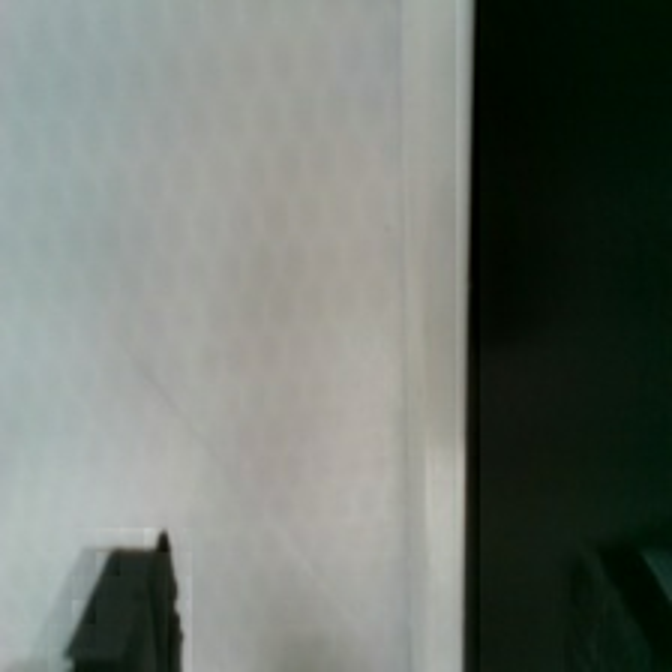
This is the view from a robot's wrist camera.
Q: Quick one: depth of the spot at pixel column 379, row 361?
A: about 4.1 inches
Q: I'd like the distance from the camera to the spot at pixel column 10, row 622.
A: about 4.7 inches
Q: Checking: how far is the spot at pixel column 289, row 505 from my camera right now?
A: about 4.4 inches
Q: Estimate depth: the spot at pixel column 160, row 43.
A: about 3.5 inches
Q: distance camera the spot at pixel column 166, row 262
A: about 3.8 inches
Q: For the log: distance between the spot at pixel column 160, row 43 and the spot at pixel column 514, row 316?
A: about 2.9 inches
